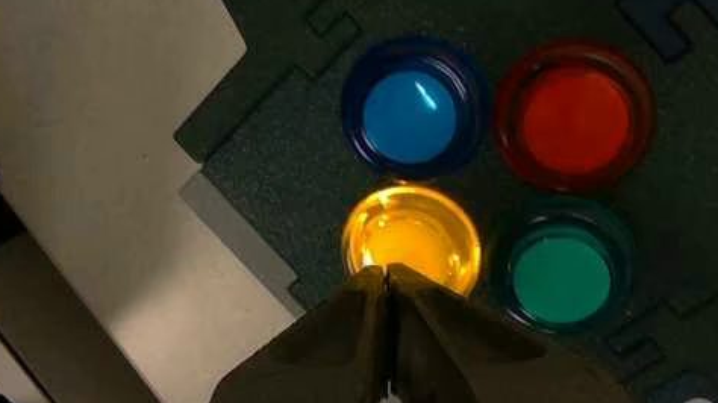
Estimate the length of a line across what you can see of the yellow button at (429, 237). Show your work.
Actual size ≈ 3.2 cm
Edges: (345, 222), (481, 247)
Apparent size = √((481 − 345)² + (247 − 222)²) = 138 px
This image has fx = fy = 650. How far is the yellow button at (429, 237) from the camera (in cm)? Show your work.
Distance from the camera = focal length × actual size ÷ apparent size = 650 × 3.2 ÷ 138 = 15.1 cm
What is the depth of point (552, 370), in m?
0.084
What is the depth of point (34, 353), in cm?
42.4
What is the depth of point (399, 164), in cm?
14.1
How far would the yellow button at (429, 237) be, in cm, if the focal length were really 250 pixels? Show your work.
Distance from the camera = focal length × actual size ÷ apparent size = 250 × 3.2 ÷ 138 = 5.8 cm
